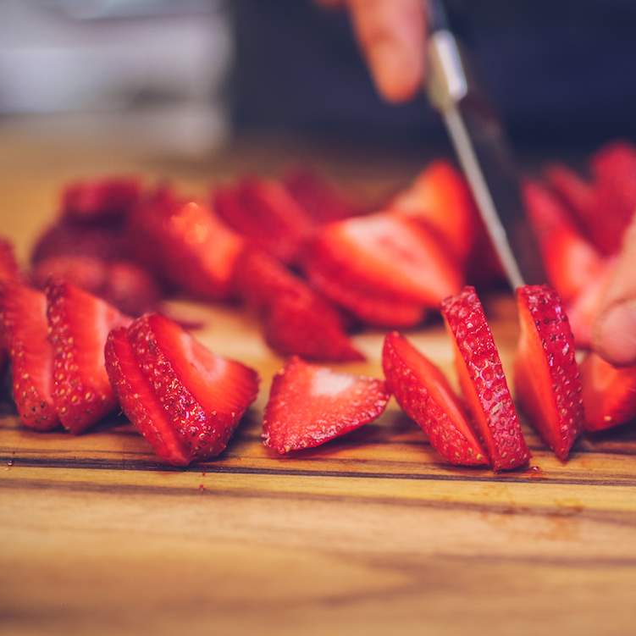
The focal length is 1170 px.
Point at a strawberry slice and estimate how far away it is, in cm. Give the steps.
Location: (484, 380)
Edge pixels: (457, 294), (511, 468)
Size in the image = √((511 - 457)² + (468 - 294)²) = 182 px
Physical size ≈ 3.6 cm
Depth = focal length · physical size / size in the image = 1170 · 3.6 / 182 = 23.1 cm
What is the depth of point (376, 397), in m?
0.25
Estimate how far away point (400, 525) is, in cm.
22.1
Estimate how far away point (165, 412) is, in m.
0.23
